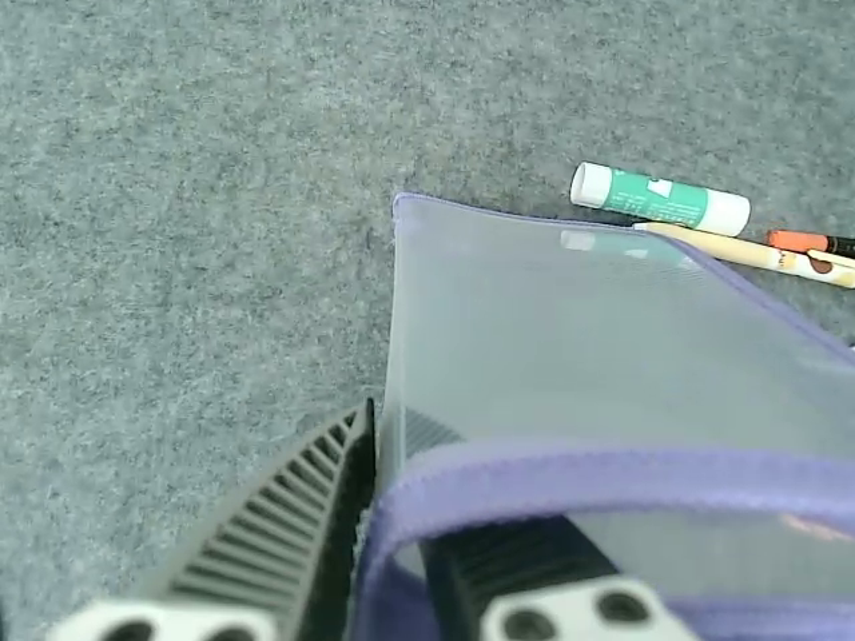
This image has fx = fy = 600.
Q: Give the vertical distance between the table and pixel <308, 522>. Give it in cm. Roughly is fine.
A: 17 centimetres
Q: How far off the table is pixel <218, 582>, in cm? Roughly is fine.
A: 18 centimetres
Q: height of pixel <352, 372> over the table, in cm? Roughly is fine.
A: 0 centimetres
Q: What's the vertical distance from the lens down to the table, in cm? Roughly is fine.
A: 27 centimetres
